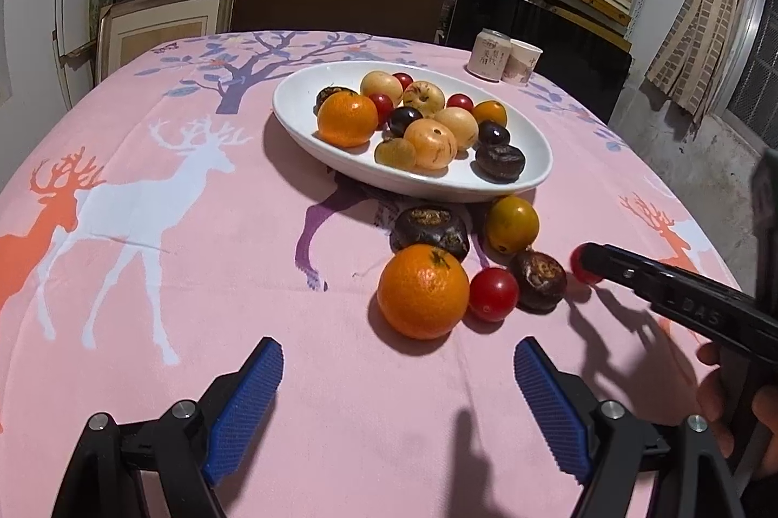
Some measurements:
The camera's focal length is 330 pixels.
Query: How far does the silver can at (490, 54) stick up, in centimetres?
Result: Approximately 8.6 cm
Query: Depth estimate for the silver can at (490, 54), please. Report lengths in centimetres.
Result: Approximately 48.3 cm
